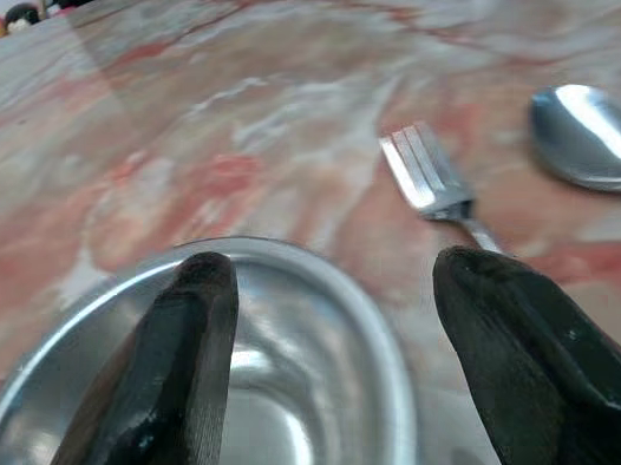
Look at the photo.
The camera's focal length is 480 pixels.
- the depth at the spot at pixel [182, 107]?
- about 349 mm
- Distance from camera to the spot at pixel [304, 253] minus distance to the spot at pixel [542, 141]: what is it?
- about -54 mm
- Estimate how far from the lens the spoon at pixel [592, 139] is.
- about 189 mm
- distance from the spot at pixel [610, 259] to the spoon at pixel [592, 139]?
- about 51 mm
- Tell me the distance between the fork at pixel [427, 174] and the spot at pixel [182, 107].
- about 210 mm
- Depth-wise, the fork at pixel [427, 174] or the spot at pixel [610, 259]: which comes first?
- the spot at pixel [610, 259]
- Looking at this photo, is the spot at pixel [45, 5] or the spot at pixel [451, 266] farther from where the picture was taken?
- the spot at pixel [45, 5]
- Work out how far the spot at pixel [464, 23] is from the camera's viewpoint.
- about 324 mm
